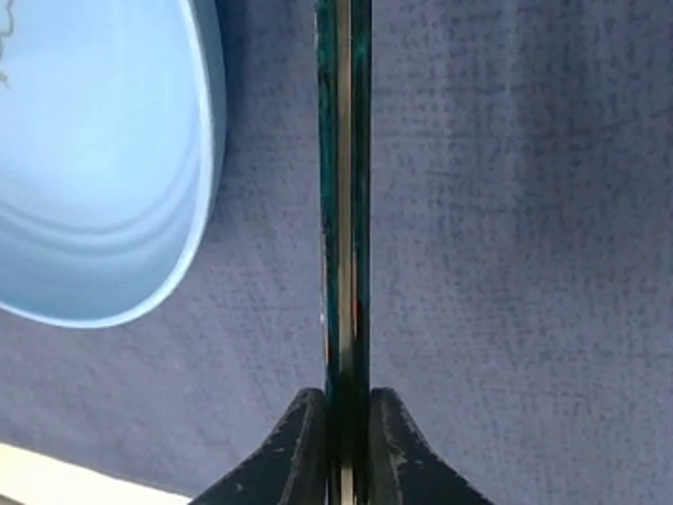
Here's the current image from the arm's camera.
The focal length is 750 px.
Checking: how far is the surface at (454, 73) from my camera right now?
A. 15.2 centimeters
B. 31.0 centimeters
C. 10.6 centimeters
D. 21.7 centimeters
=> A
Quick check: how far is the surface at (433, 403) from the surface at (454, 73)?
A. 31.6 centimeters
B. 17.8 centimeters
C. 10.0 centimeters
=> C
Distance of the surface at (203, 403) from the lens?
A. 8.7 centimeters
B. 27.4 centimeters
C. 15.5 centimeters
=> B
